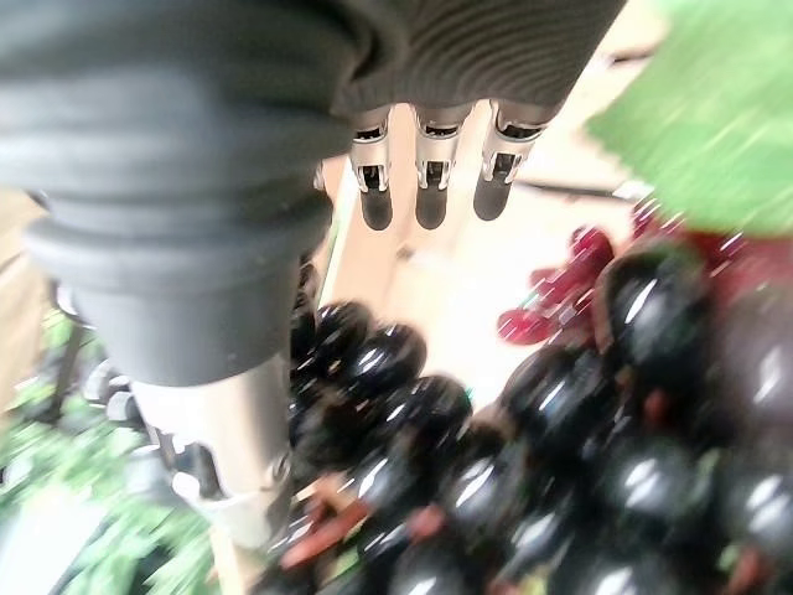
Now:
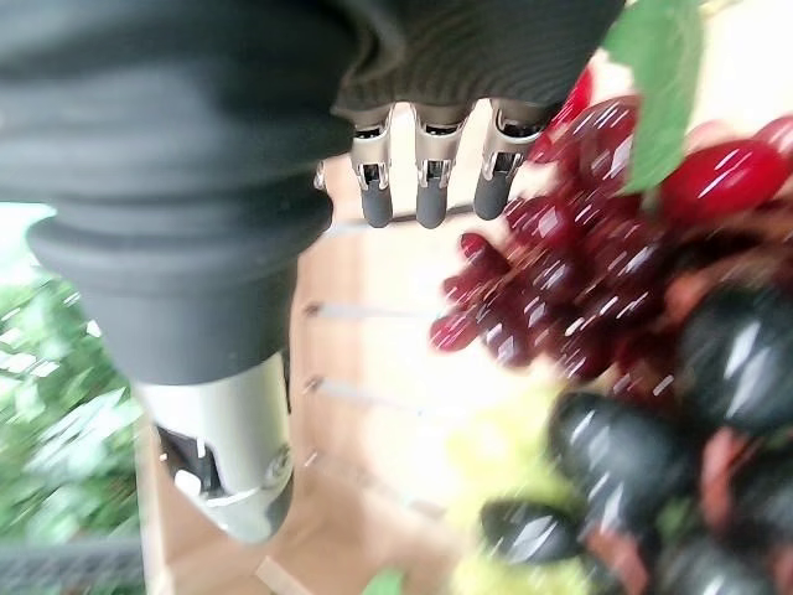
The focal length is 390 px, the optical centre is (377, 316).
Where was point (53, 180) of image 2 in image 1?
on the gripper
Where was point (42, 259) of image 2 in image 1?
on the gripper
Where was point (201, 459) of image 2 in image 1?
on the gripper
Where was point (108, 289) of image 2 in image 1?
on the gripper
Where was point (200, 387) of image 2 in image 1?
on the gripper
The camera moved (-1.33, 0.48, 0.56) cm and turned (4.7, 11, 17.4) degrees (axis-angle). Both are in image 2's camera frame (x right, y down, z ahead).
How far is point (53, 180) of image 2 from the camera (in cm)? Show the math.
Same point in image 1: it moves with the camera, so can't triangulate
Depth by eye ≈ 4.6 cm
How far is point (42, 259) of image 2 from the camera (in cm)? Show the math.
Same point in image 1: it moves with the camera, so can't triangulate
Depth by eye ≈ 5.5 cm
